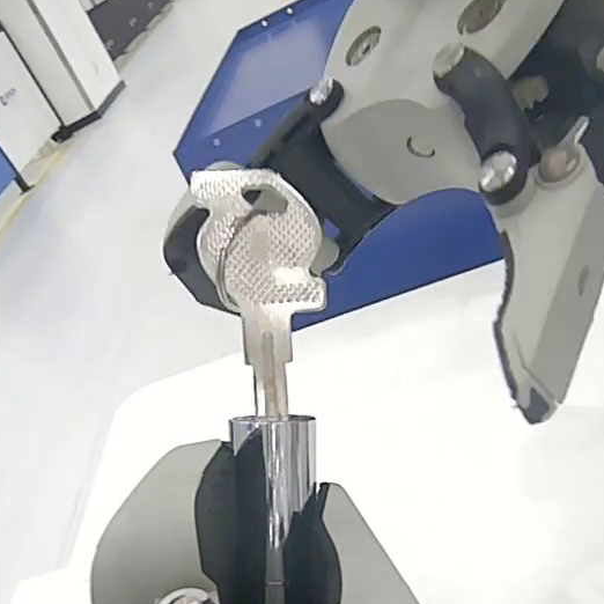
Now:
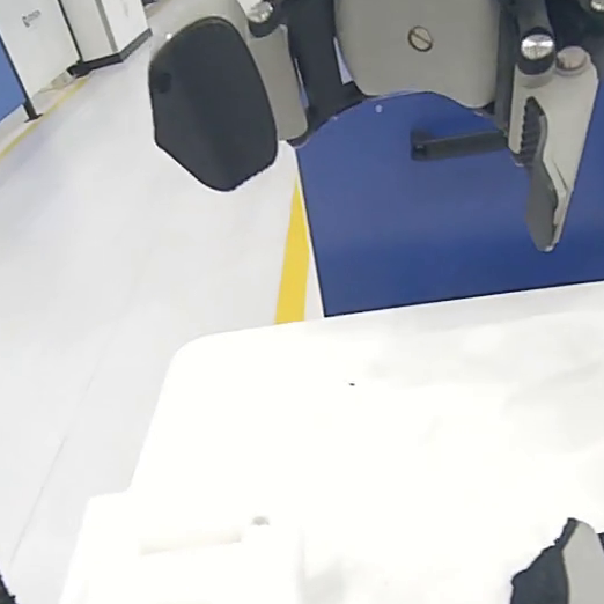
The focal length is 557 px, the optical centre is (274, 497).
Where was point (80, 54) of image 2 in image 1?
[60, 120]
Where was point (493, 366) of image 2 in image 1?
[423, 366]
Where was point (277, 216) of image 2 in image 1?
hidden
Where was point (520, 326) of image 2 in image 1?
[451, 316]
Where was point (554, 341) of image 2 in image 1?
[488, 326]
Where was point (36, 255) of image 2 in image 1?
[39, 321]
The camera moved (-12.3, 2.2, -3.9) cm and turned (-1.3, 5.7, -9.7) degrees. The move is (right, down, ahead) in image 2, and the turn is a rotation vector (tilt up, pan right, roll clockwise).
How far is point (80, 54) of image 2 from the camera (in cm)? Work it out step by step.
Match in image 1: (60, 120)
Lens distortion: too large to triangulate
Estimated depth ≈ 521.9 cm
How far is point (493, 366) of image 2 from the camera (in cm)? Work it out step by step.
Match in image 1: (423, 366)
Lens distortion: small
Corrected for the turn = (423, 366) rotated by (1.3, -5.7, 9.7) degrees = (386, 378)
Disparity in x = 386 - 493 = -107 px
Pixels from centre = 386 - 274 = 112 px
Depth = (focal length * move right - pixels from centre * move ahead) / disparity = (557 * (-12.3) - 112 * (-3.9)) / (-107) = (-6851.1 - (-436.8)) / (-107) = -6414.3 / (-107) = 59.9 cm
